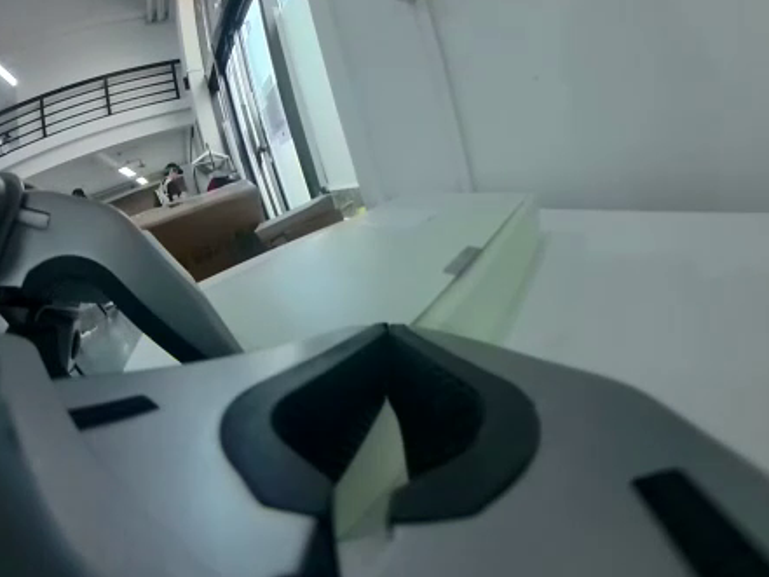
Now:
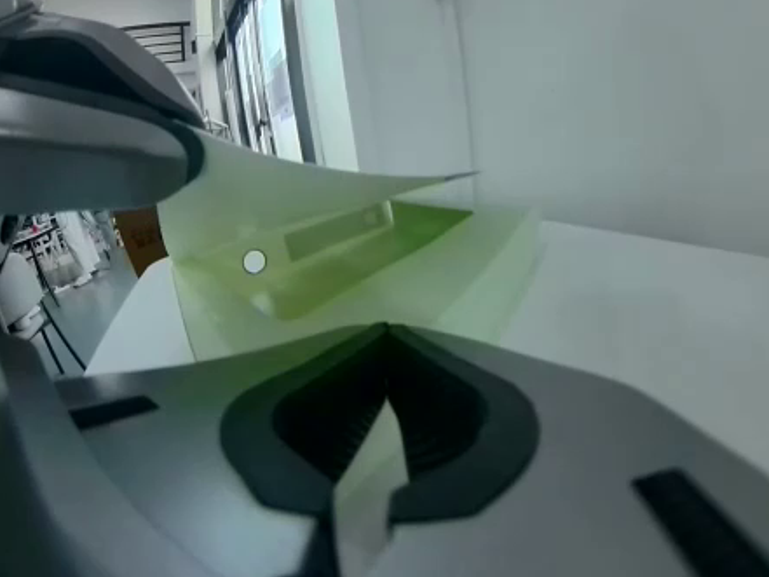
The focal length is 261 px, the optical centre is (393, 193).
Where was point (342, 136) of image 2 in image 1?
[339, 152]
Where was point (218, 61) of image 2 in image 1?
[212, 95]
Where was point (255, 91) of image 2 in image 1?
[251, 119]
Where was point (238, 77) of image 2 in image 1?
[232, 108]
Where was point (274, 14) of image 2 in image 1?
[259, 42]
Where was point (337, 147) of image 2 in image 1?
[335, 162]
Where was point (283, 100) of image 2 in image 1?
[279, 124]
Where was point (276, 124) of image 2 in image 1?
[275, 149]
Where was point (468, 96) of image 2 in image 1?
[453, 96]
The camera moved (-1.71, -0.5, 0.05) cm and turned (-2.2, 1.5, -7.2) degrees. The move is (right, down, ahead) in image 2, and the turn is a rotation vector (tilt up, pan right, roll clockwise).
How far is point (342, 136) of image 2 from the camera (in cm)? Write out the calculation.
Same point in image 1: (339, 152)
Lens distortion: small
Without the rotation = (339, 152) rotated by (2.2, -1.5, 7.2) degrees = (338, 134)
Parallax in x = 338 - 342 = -4 px, too small to triangulate
Depth by eye ~ 146.0 cm
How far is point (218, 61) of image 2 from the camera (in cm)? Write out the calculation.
Same point in image 1: (212, 95)
Lens distortion: too large to triangulate
Depth by eye ~ 325.3 cm
